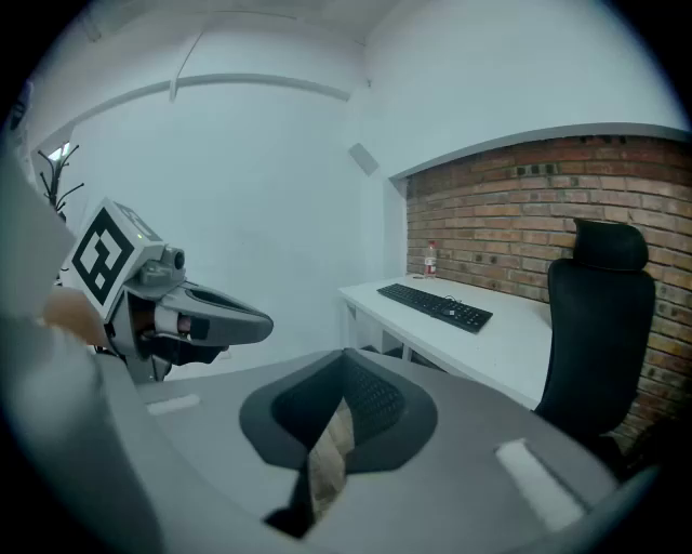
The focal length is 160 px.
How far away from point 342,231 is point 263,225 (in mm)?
488

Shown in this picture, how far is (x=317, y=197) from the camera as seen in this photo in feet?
3.16

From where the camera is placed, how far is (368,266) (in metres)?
1.19

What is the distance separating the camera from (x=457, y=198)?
749mm

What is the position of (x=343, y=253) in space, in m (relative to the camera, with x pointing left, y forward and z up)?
(0.017, 1.082, 0.122)

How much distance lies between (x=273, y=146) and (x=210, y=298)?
1072 millimetres

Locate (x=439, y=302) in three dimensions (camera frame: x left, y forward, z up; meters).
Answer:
(-0.323, 0.516, -0.105)

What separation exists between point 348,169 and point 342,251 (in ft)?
1.88

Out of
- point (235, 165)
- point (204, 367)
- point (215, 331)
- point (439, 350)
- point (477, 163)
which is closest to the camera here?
point (215, 331)

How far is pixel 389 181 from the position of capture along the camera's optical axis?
1.01 meters

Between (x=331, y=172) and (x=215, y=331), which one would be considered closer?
(x=215, y=331)

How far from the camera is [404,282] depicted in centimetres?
86.3

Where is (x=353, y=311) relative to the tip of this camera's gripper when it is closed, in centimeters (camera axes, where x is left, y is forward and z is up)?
(-4.4, 71.5, -14.7)

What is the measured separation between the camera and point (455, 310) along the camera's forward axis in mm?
445

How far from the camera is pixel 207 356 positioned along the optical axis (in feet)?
0.38

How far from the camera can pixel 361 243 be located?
112.3 centimetres

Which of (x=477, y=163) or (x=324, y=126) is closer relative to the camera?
(x=477, y=163)

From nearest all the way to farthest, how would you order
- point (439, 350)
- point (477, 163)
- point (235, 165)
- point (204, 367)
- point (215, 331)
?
point (215, 331) < point (439, 350) < point (477, 163) < point (235, 165) < point (204, 367)

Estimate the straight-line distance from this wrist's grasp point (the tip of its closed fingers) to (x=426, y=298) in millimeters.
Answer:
551

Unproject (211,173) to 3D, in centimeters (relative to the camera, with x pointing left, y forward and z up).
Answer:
(75.7, 68.5, 55.4)

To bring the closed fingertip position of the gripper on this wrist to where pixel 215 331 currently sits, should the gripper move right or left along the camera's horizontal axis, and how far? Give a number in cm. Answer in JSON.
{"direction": "left", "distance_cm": 8.6}

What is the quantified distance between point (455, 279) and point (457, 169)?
0.62 meters

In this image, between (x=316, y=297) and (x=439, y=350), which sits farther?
(x=316, y=297)

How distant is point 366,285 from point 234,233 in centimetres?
78.9

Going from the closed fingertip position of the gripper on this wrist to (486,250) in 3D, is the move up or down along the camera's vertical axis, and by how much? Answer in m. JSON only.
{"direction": "up", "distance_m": 0.159}

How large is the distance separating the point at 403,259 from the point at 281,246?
83.0 cm

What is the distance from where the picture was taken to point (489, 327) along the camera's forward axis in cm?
36.0
